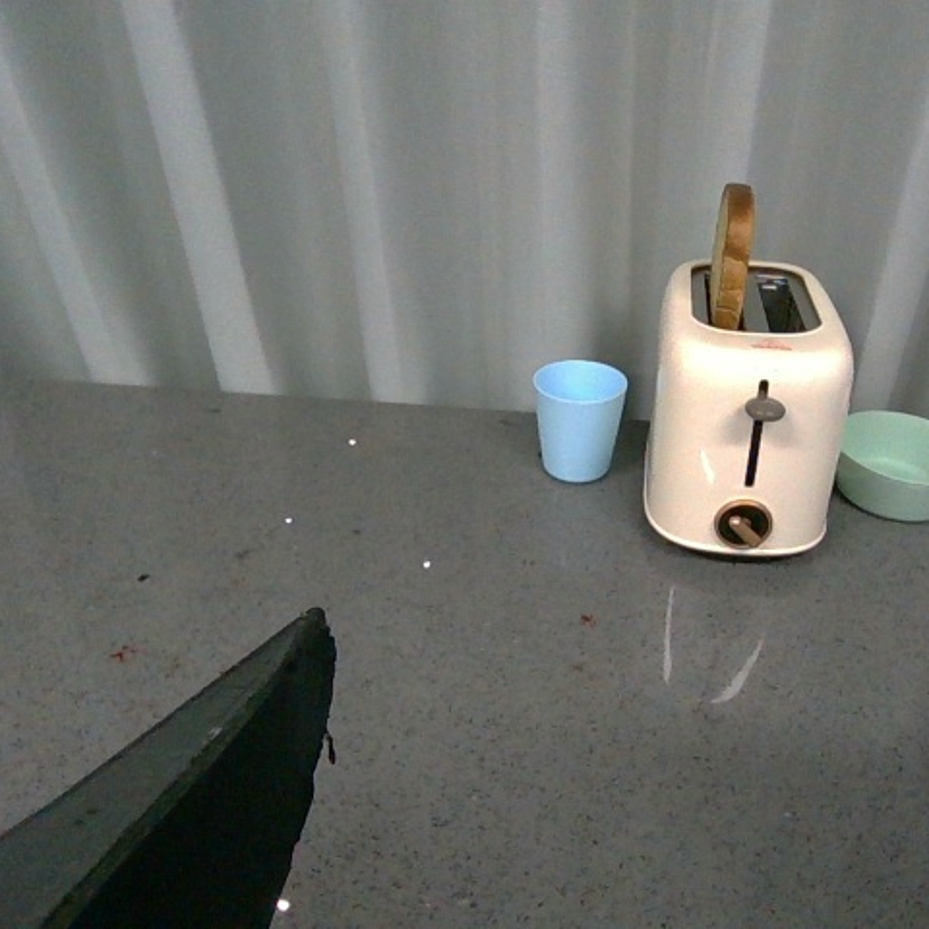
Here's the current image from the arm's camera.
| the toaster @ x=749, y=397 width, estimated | 12.7 centimeters |
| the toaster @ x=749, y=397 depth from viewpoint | 48.9 centimeters |
